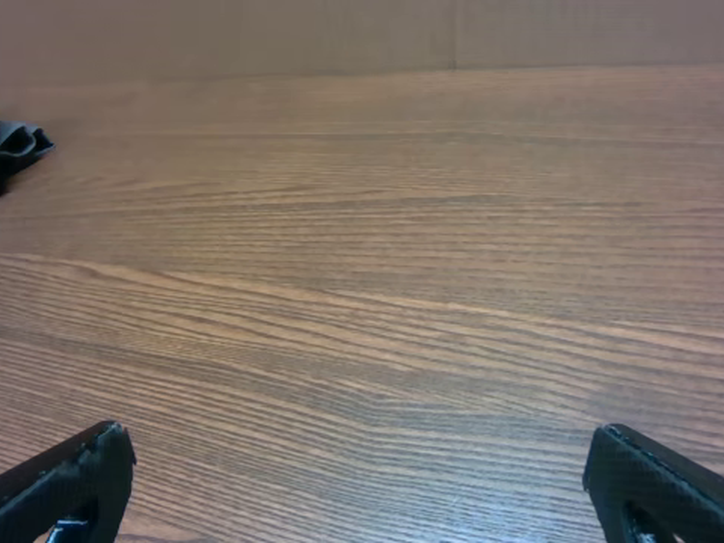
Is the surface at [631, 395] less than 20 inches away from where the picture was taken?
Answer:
Yes
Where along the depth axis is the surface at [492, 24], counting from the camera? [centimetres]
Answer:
53.4 centimetres
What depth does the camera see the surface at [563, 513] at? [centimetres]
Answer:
21.3 centimetres
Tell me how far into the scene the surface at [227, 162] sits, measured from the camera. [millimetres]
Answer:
490 millimetres
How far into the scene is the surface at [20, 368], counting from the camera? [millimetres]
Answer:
321 millimetres
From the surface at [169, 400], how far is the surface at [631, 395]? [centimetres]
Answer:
25.3 centimetres
